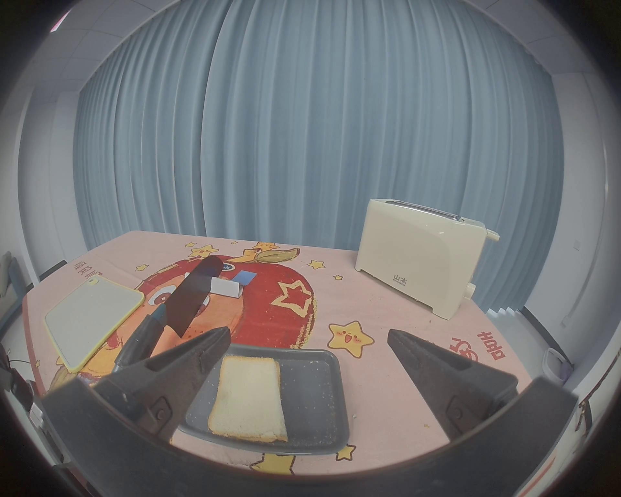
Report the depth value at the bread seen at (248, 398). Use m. 0.110 m
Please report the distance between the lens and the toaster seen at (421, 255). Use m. 0.242 m
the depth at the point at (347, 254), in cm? 44.3 cm
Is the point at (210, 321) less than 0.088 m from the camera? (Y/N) N
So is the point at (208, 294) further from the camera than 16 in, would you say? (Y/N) N
